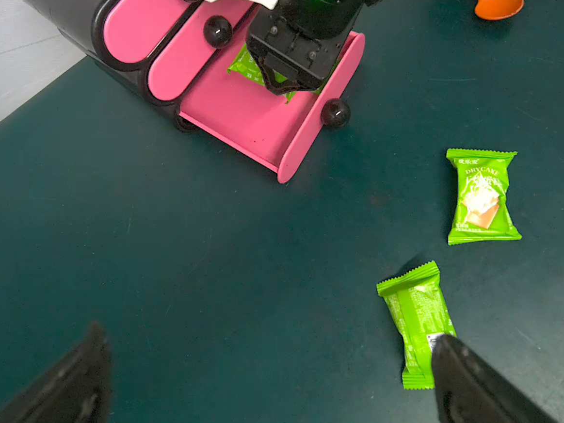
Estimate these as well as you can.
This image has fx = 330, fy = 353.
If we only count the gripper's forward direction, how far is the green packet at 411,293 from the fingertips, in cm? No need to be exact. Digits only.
13
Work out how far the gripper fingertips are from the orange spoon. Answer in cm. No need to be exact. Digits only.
41
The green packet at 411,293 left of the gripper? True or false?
false
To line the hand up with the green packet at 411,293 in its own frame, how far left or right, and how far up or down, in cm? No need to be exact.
11 right, 12 down
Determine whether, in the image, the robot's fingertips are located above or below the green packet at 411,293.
below
